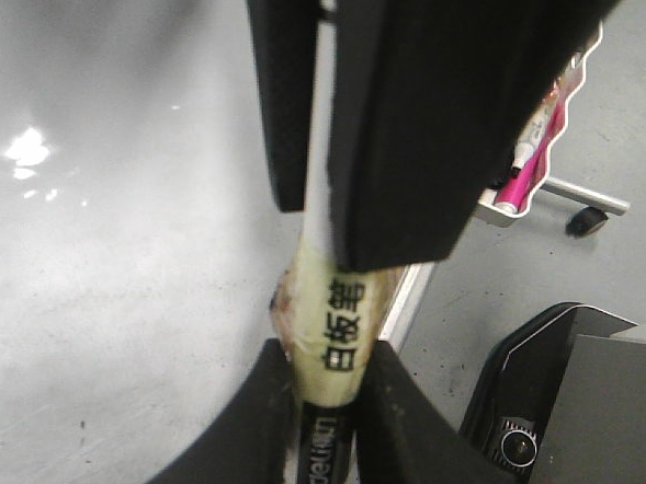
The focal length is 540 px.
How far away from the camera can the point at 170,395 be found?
0.157 metres

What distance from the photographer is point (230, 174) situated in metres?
0.163

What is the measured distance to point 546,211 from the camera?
39.41 inches

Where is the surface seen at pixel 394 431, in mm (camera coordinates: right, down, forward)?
(10, 28, 80)

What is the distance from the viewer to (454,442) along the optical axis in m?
0.078

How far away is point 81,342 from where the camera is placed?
0.142 metres

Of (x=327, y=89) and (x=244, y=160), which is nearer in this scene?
(x=327, y=89)

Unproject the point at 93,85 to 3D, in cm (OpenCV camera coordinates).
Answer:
(-5.8, -4.0, 13.8)

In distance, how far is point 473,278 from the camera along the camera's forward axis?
87.9 centimetres

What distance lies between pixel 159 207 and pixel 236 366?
0.179 feet

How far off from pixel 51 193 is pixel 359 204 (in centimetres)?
9.9

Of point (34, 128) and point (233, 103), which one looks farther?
point (233, 103)

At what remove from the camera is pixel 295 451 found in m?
0.103

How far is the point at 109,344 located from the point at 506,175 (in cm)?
31.3

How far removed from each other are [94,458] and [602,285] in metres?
1.101

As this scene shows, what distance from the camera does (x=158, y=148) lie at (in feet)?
0.491

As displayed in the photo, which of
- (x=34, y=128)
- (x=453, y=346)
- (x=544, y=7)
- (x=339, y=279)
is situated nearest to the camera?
(x=544, y=7)

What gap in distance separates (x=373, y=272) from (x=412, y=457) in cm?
2.5

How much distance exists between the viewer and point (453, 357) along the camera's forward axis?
86.3cm

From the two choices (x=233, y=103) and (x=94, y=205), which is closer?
(x=94, y=205)

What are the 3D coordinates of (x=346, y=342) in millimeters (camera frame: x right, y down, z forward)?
(4, 17, 90)

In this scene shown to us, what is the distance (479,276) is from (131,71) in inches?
31.93

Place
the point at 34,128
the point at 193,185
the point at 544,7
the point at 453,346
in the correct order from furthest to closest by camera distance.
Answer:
the point at 453,346
the point at 193,185
the point at 34,128
the point at 544,7
